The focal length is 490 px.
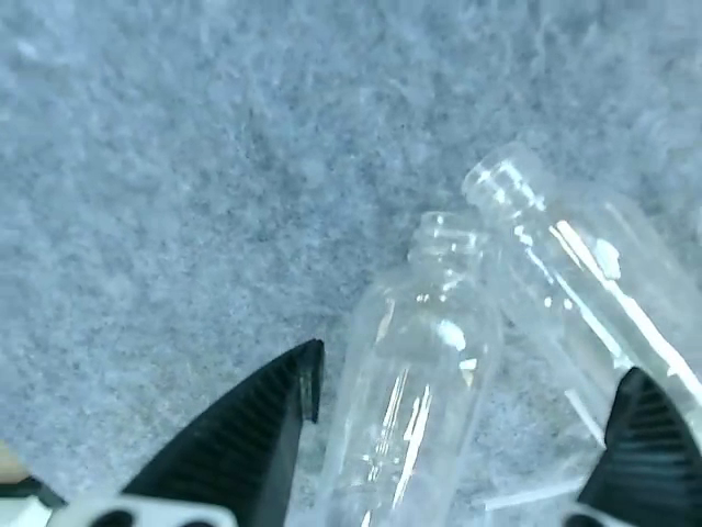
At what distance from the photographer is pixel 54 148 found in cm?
14.2

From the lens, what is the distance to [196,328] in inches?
6.35

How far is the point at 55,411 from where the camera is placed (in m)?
0.174

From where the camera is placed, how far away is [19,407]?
17.4 centimetres

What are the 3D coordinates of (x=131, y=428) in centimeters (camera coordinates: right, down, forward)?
(-8.3, 5.8, 17.6)

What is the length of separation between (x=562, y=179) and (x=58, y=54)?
14.2 centimetres

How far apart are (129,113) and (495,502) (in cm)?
17.8

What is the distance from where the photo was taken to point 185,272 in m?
0.154

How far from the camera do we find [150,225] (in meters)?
0.149

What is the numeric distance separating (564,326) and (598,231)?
3.1 cm

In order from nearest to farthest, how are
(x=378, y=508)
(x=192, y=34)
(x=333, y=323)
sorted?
(x=192, y=34) < (x=333, y=323) < (x=378, y=508)

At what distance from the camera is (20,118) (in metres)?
0.139

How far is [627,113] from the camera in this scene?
13.4 cm

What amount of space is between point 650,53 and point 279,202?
4.24 inches

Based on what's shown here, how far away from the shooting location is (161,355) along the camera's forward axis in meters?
0.165

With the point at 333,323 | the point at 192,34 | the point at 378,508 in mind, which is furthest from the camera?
the point at 378,508

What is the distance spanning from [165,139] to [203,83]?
20 mm

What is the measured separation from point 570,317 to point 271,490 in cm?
10.5

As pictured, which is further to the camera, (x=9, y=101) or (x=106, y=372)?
(x=106, y=372)

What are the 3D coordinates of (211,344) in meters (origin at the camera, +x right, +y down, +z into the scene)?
(-0.051, 0.026, 0.163)

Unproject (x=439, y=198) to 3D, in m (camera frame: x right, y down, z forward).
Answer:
(0.022, -0.019, 0.144)

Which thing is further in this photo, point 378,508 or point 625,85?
point 378,508

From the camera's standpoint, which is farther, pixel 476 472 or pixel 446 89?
pixel 476 472
